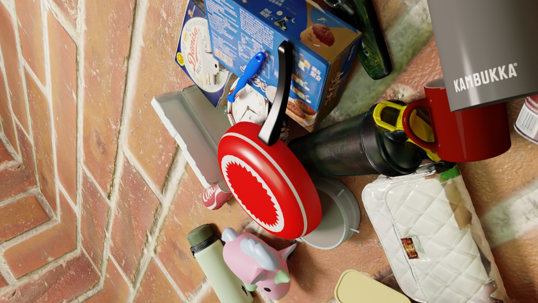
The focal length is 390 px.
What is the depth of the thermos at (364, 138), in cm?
53.3
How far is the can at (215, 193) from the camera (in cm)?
86.4
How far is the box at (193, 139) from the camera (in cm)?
72.8
